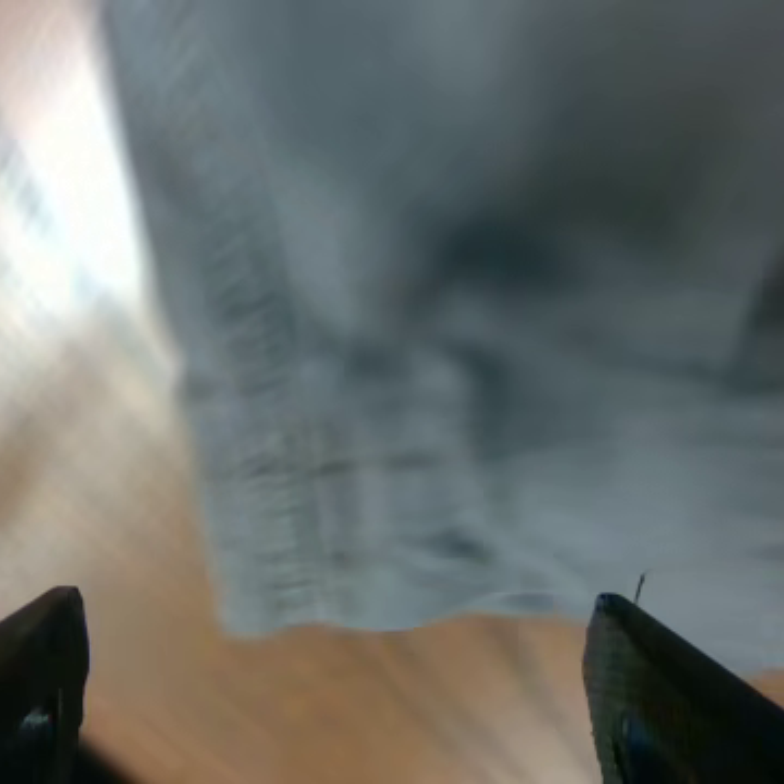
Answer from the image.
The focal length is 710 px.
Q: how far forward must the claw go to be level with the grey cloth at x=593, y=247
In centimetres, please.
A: 5.6 cm
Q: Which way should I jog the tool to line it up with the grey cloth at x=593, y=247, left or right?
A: right
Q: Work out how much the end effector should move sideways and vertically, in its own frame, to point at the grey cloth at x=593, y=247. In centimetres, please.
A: 4.6 cm to the right, then 4.1 cm up
